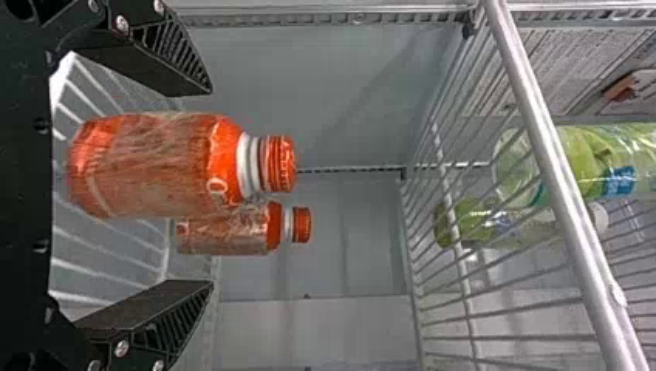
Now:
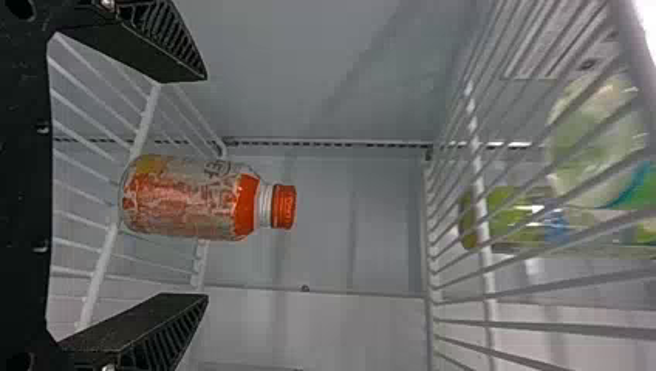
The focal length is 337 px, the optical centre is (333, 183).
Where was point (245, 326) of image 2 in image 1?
[258, 335]
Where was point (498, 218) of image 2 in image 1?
[464, 222]
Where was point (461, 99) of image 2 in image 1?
[430, 133]
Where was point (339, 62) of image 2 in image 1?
[334, 108]
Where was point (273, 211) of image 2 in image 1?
[294, 228]
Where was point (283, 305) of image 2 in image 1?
[291, 313]
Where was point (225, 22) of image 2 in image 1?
[247, 81]
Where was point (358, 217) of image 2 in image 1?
[347, 232]
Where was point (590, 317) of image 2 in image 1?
[538, 298]
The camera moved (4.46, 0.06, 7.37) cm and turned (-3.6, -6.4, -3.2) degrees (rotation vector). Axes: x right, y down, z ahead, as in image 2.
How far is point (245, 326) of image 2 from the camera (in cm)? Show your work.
Match in image 1: (258, 335)
Lens distortion: small
With the camera's turn undone = (258, 335) rotated by (3.6, 6.4, 3.2) degrees = (291, 304)
Shift in x = 291 − 245 = 46 px
Pixels from centre = 291 − 333 = -42 px
Depth = (focal length × move right − pixels from centre × move ahead) / shift = (337 × 4.46 − (-42) × 7.37) / 46 = (1503.02 − (-309.54)) / 46 = 1812.56 / 46 = 39.4 cm
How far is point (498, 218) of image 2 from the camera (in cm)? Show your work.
Match in image 1: (464, 222)
Lens distortion: small
With the camera's turn undone = (464, 222) rotated by (3.6, 6.4, 3.2) degrees = (507, 211)
Shift in x = 507 − 498 = 9 px, too small to triangulate
Depth by eye ≈ 25.3 cm
